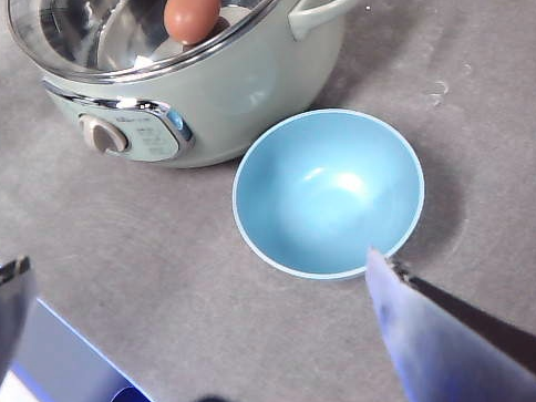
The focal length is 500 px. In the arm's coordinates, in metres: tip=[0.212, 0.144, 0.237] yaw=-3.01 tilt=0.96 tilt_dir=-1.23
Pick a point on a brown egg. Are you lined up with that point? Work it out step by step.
Brown egg: pixel (193, 9)
Where the gripper would land if lowered straight down: (302, 398)
Error right in the picture ≈ -0.048 m
Error up in the picture ≈ 0.270 m
Picture right, in the arm's axes = (cos(yaw), sin(yaw)) = (cos(-3.01), sin(-3.01)) = (-0.991, -0.131)
Picture up, in the arm's axes = (-sin(yaw), cos(yaw)) = (0.131, -0.991)
Move = error right × picture right + error up × picture up = -0.048 × (-0.991, -0.131) + 0.270 × (0.131, -0.991) = (0.083, -0.261) m
New position = tip + move = (0.212, 0.144) + (0.083, -0.261) = (0.295, -0.117) m
Distance to move = √(0.083² + (-0.261)²) = 0.274 m
Lined up (within 0.02 m)? 0.274 ≥ 0.02, so no
